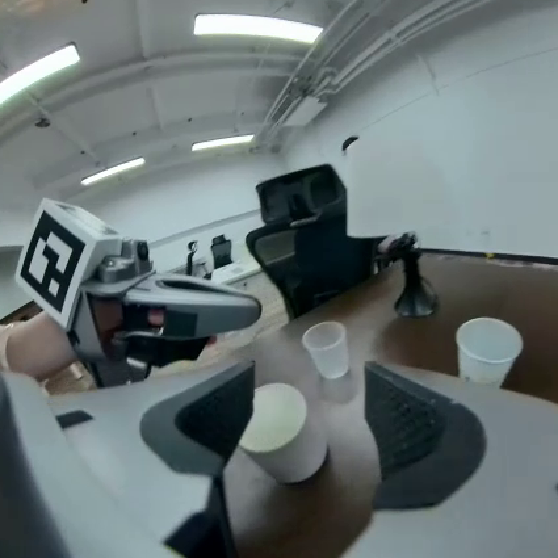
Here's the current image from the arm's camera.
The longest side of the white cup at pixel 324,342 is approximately 3.6 in.
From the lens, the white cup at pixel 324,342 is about 13.3 in away.
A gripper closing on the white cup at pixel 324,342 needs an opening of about 2.3 in.
